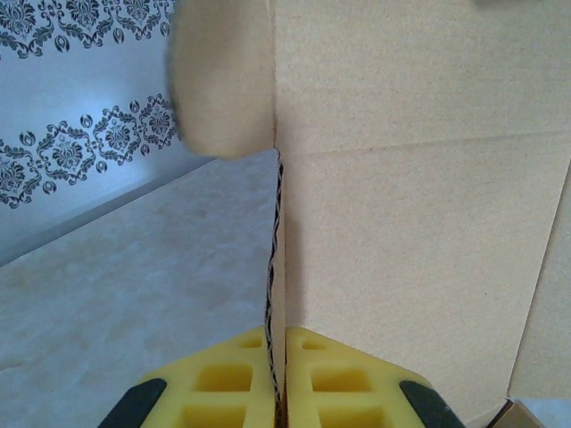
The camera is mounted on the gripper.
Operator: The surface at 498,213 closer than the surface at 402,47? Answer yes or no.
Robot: No
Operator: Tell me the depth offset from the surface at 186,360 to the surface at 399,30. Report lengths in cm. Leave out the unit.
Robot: 2.3
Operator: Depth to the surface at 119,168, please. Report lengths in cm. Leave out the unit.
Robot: 42.8
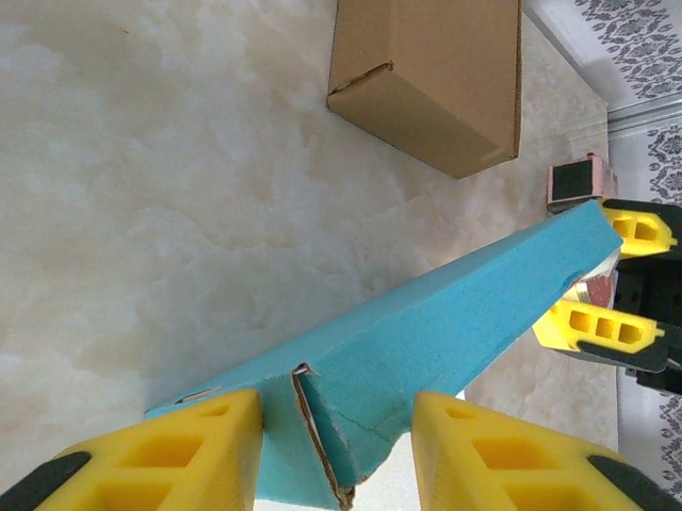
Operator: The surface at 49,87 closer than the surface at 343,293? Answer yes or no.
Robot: Yes
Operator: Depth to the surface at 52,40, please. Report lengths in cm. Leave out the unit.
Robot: 16.4
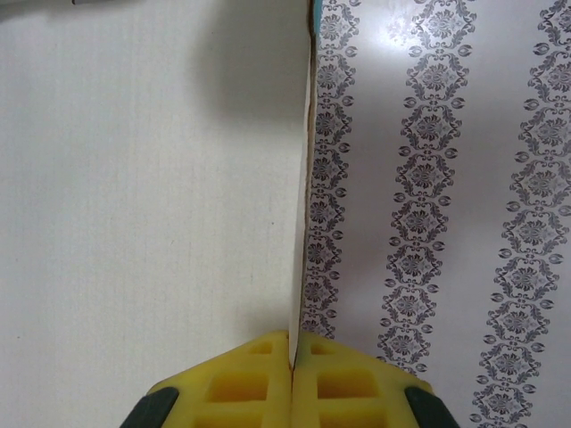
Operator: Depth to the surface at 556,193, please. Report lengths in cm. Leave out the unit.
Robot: 41.5
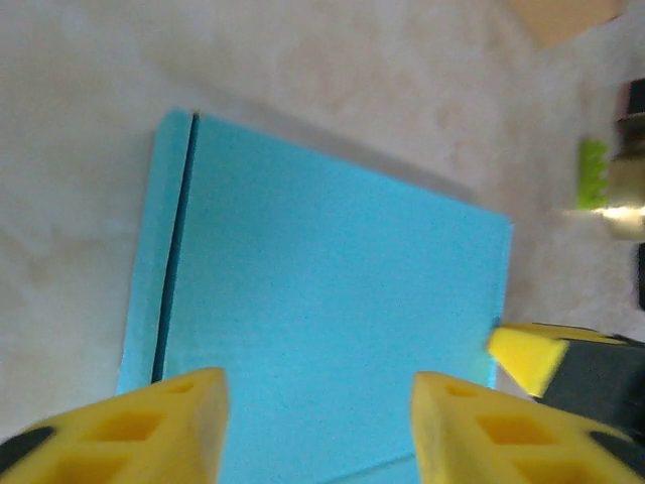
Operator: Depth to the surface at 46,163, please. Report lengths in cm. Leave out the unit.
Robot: 11.8
